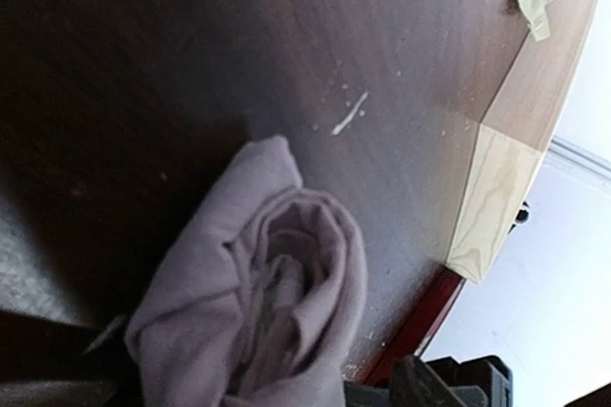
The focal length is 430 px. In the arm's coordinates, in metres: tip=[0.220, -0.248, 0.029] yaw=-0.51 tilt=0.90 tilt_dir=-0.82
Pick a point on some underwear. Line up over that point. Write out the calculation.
Underwear: pixel (255, 311)
Going straight down, the gripper lands at: (214, 323)
Offset right in the picture ≈ -0.003 m
Offset up in the picture ≈ 0.033 m
Picture right, in the arm's axes = (cos(yaw), sin(yaw)) = (cos(-0.51), sin(-0.51)) = (0.873, -0.488)
Picture up, in the arm's axes = (-sin(yaw), cos(yaw)) = (0.488, 0.873)
Move = offset right × picture right + offset up × picture up = -0.003 × (0.873, -0.488) + 0.033 × (0.488, 0.873) = (0.013, 0.030) m
New position = tip + move = (0.220, -0.248) + (0.013, 0.030) = (0.233, -0.218) m
Distance to move = √(0.013² + 0.030²) = 0.033 m
Lined up before the move (within 0.02 m)? 0.033 ≥ 0.02, so no
